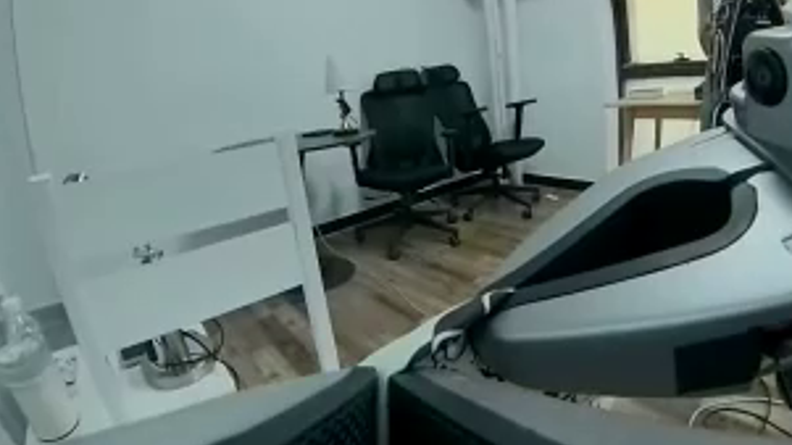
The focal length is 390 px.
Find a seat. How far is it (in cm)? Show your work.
Pixel: (388, 156)
Edges: (379, 75), (416, 224)
Apparent size = √((416 - 379)² + (224 - 75)²) = 154 px
Actual size ≈ 107.4 cm
Distance from the camera = focal length · actual size / apparent size = 390 · 107.4 / 154 = 272.0 cm
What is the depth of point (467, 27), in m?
3.289
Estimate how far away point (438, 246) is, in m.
2.315
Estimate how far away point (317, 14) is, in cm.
242.7
